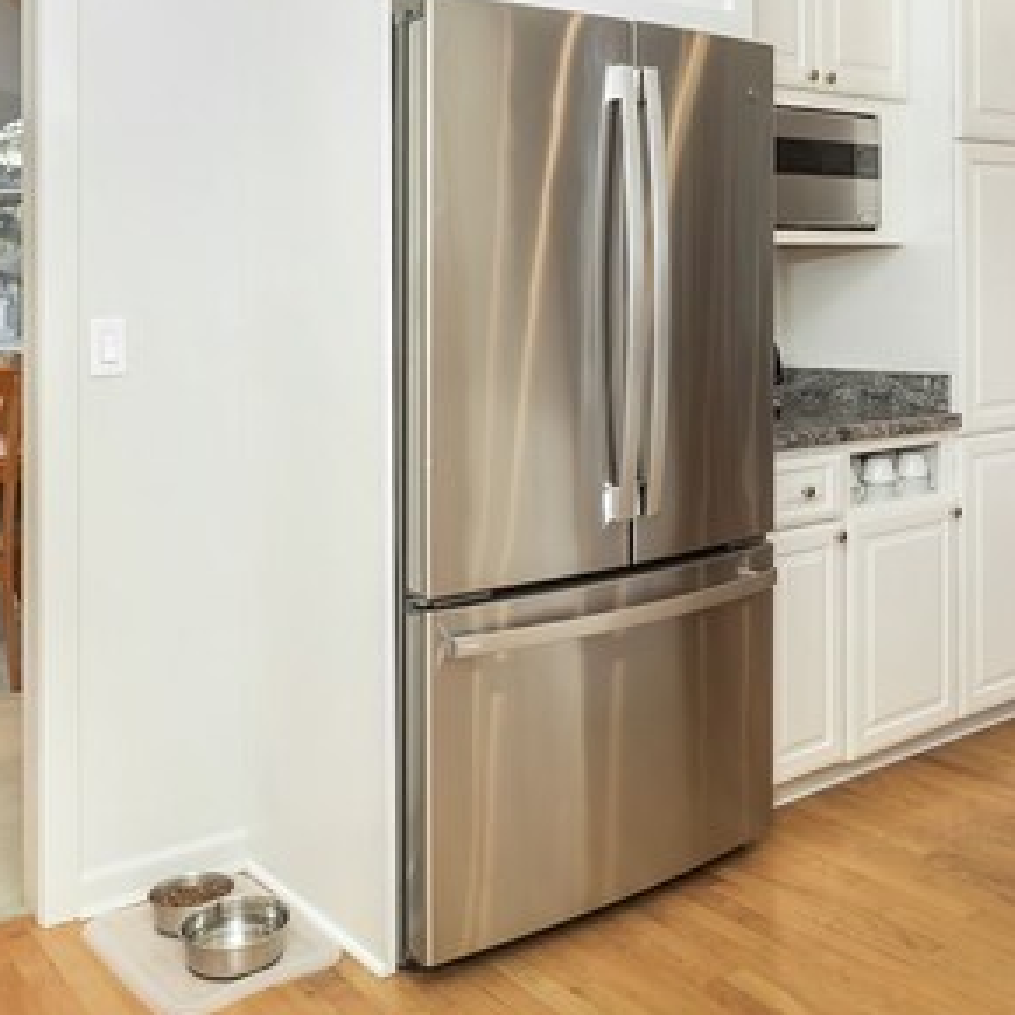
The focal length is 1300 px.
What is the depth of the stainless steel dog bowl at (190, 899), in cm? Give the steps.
Opposite edges: (157, 932), (229, 873)
True size ≈ 18.8 cm
Size in pixels = √((229 − 157)² + (932 − 873)²) = 93 px
Distance from the camera = focal length × true size / size in pixels = 1300 × 18.8 / 93 = 262.8 cm
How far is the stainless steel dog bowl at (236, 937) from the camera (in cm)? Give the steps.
Opposite edges: (179, 936), (288, 936)
True size ≈ 20.9 cm
Size in pixels = 288 − 179 = 109 px
Distance from the camera = focal length × true size / size in pixels = 1300 × 20.9 / 109 = 249.3 cm
